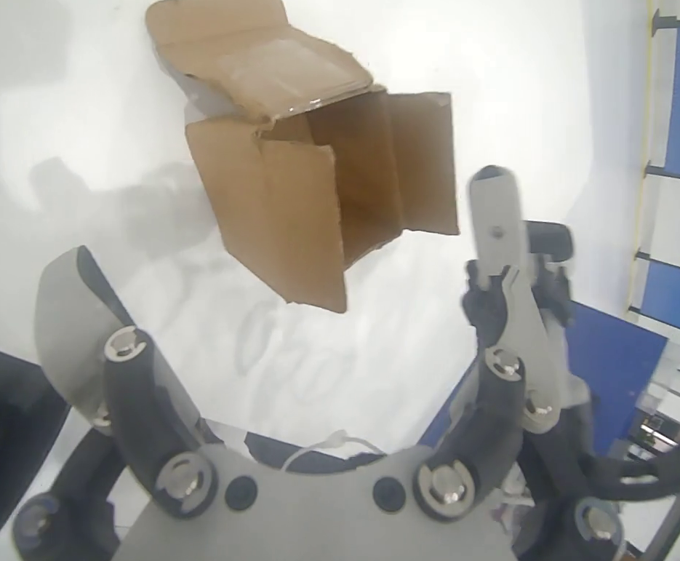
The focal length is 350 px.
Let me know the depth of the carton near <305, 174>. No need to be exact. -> 12 centimetres
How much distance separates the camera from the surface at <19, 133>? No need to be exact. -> 14 centimetres
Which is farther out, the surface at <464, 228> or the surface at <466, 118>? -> the surface at <464, 228>
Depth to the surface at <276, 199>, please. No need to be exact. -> 14 centimetres
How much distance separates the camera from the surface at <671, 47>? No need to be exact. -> 218 centimetres
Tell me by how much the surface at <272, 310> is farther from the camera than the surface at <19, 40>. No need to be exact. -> 15 centimetres
